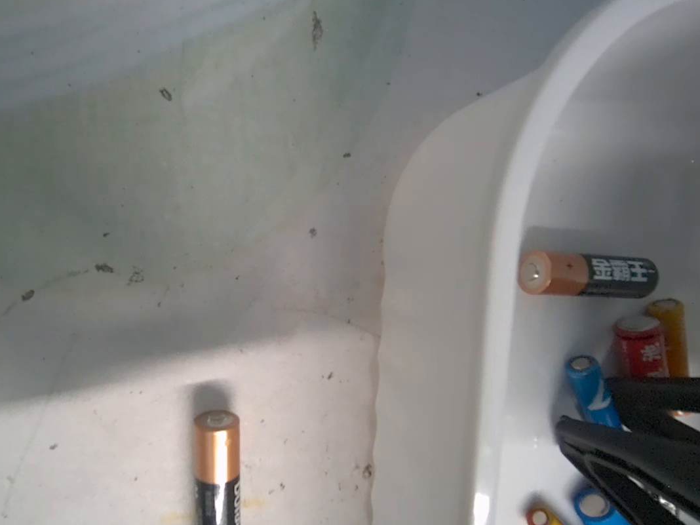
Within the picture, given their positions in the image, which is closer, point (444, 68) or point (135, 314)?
point (135, 314)

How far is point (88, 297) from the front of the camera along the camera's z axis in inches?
4.45

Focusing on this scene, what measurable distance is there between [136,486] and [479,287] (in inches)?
4.46

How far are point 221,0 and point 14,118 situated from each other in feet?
0.202

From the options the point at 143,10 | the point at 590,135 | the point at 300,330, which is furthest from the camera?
the point at 590,135

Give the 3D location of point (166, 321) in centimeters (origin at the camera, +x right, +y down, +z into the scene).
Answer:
(-5.4, 1.7, 12.2)

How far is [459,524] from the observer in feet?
0.290

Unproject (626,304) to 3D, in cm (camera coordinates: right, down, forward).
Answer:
(10.1, 1.6, 18.6)

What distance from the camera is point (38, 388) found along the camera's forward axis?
110 millimetres

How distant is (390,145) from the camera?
14.4 centimetres

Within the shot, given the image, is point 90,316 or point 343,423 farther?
point 343,423

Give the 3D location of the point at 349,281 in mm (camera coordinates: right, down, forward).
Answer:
(-1, 6, 144)

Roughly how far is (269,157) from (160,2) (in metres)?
0.047

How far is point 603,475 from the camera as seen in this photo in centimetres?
16.6

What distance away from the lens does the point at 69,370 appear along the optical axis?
113mm

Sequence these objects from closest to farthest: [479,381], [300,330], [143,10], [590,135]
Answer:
[479,381], [143,10], [300,330], [590,135]

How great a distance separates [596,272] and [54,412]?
175mm

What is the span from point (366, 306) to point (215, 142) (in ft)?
0.221

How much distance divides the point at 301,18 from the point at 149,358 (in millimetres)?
102

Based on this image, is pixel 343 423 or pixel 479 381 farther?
pixel 343 423

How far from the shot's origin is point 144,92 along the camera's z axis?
11.4 centimetres

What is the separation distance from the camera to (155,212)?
118 mm

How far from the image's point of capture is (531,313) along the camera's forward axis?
16.9 centimetres
